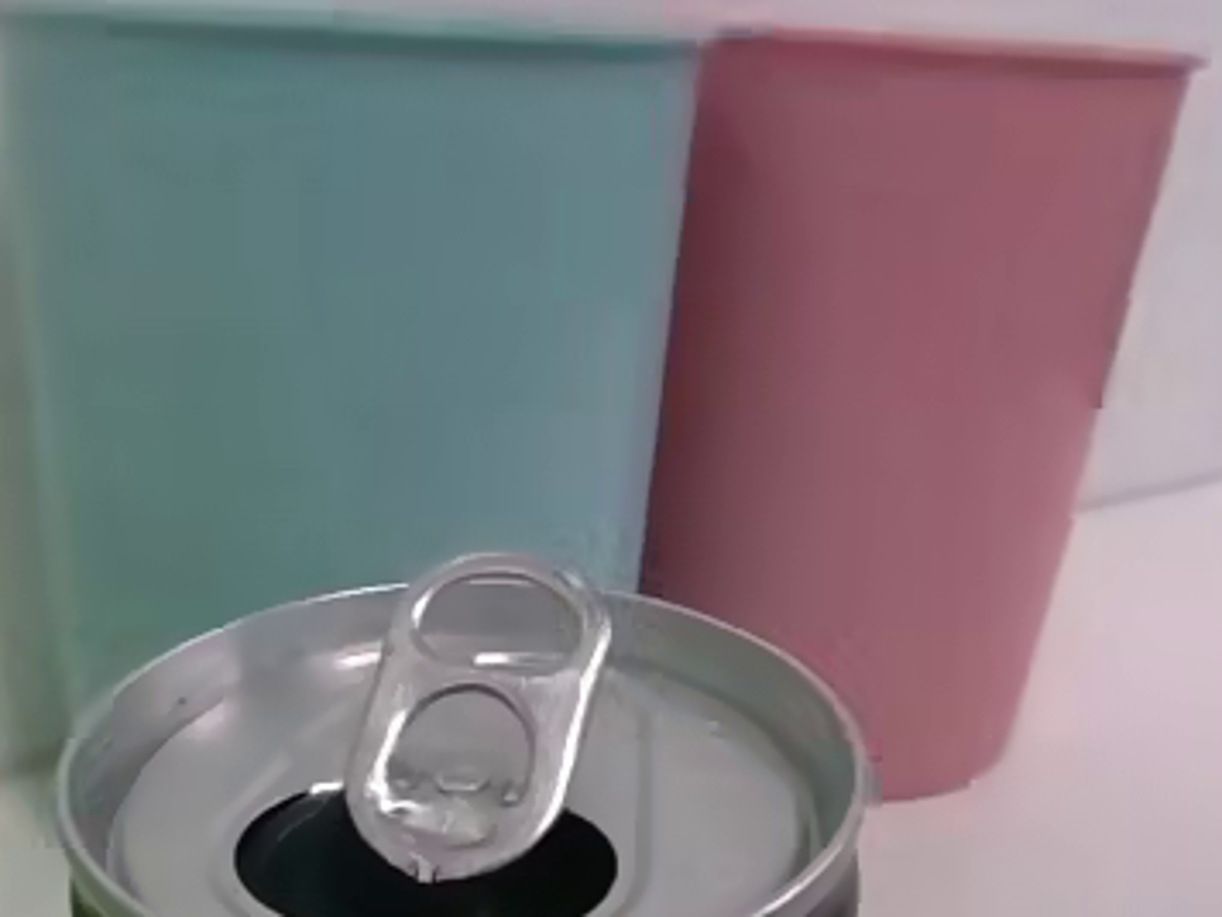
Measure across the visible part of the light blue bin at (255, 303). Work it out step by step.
Actual size ≈ 13.8 cm
Edge pixels: (34, 354), (669, 286)
Apparent size = √((669 − 34)² + (354 − 286)²) = 639 px
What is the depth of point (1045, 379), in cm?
37.2
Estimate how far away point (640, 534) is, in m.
0.33
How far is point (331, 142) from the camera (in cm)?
24.2
